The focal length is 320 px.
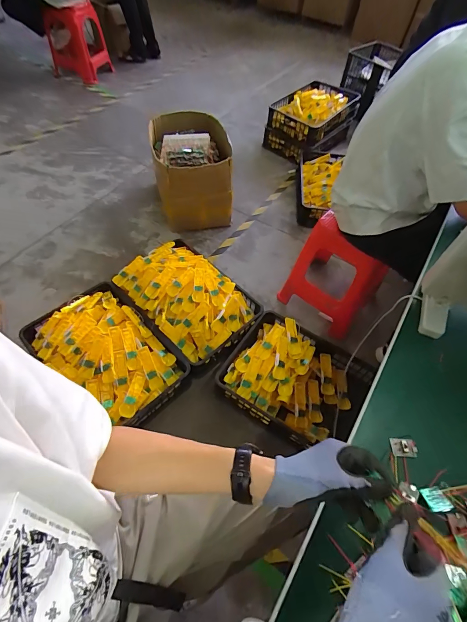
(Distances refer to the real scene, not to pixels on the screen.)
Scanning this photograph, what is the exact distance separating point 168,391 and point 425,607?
98.8 centimetres

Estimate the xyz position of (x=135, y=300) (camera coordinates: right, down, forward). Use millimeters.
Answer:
(-411, -45, 1345)

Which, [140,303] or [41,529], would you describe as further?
[140,303]

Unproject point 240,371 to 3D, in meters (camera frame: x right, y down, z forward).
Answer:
(0.028, 0.230, 1.220)

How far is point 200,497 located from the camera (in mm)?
641

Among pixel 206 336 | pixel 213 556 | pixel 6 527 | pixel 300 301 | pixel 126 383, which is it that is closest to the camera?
pixel 6 527

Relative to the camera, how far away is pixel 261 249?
177.4 cm

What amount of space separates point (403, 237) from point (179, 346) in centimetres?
89.6

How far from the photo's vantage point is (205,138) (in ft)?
5.63

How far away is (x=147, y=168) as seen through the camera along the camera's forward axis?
6.839ft

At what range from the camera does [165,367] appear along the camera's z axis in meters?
1.22

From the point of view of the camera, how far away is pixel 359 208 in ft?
3.31

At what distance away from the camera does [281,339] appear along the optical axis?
1.24 m

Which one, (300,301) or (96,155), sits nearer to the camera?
(300,301)

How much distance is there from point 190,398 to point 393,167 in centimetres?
103.0

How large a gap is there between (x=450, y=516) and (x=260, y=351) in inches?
31.75

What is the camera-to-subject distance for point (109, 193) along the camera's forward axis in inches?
73.39

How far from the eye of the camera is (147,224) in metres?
1.84

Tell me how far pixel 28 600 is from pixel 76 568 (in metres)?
0.07

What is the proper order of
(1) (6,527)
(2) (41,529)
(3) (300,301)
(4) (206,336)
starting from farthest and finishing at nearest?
(3) (300,301)
(4) (206,336)
(2) (41,529)
(1) (6,527)

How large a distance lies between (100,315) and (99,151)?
149.5cm

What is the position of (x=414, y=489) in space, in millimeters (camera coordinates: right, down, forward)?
(262, 258, 465)

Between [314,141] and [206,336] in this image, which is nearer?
[206,336]
